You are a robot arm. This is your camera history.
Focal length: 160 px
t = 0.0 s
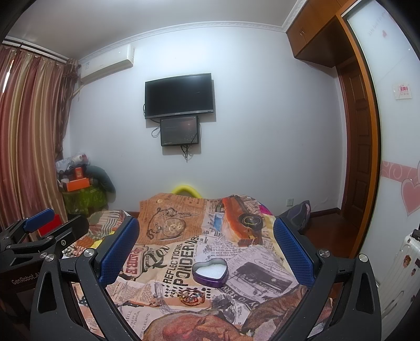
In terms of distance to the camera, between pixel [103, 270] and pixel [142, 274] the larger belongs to pixel [142, 274].
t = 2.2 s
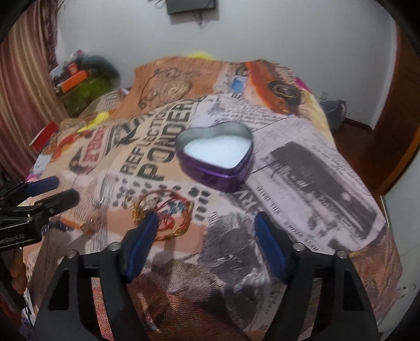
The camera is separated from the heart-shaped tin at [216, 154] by 0.19 m.
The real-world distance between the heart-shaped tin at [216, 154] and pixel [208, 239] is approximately 0.10 m.
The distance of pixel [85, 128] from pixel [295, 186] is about 0.72 m.
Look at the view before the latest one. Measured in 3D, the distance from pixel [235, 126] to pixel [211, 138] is 0.27 m.
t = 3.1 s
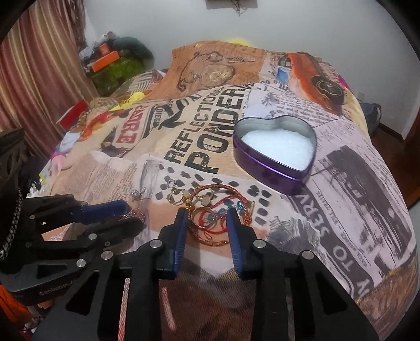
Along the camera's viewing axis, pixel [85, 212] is 0.12 m out.
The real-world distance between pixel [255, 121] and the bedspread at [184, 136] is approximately 0.10 m.
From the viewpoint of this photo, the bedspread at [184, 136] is 0.22 m away.
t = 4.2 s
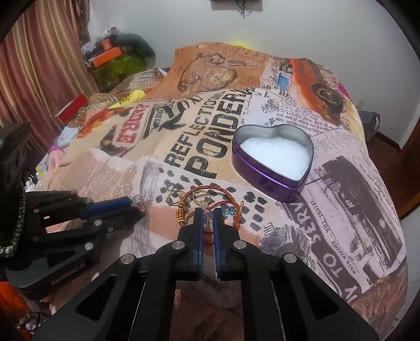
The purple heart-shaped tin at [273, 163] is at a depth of 0.16 m.
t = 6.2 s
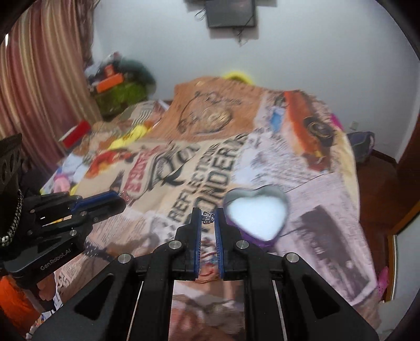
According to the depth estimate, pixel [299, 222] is 0.21 m from the camera.
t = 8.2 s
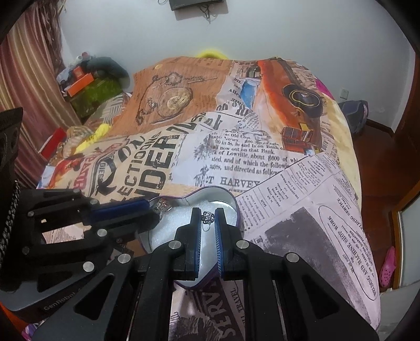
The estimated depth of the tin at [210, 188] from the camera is 0.16 m.
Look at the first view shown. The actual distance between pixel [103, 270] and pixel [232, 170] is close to 1.63 m.
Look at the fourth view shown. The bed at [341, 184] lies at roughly 0.15 m from the camera.
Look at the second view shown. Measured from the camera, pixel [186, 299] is 0.08 m away.
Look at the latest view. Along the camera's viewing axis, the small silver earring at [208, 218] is 0.15 m out.
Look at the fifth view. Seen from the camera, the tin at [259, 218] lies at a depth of 0.21 m.
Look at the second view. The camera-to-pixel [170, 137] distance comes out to 0.26 m.
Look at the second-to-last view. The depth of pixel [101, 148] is 0.74 m.
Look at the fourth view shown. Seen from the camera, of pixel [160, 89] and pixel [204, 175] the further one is pixel [160, 89].
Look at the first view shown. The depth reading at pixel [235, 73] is 1.47 m.
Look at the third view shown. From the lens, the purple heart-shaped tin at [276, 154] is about 0.15 m away.
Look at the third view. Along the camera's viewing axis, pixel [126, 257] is 0.06 m out.
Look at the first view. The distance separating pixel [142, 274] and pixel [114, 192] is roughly 1.65 m.
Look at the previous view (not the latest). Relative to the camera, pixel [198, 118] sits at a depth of 0.59 m.
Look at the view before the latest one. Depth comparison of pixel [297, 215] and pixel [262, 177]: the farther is pixel [262, 177].
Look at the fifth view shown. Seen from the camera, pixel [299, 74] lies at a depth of 0.97 m.
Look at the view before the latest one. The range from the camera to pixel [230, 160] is 0.31 m.
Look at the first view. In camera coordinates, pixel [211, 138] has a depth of 1.61 m.
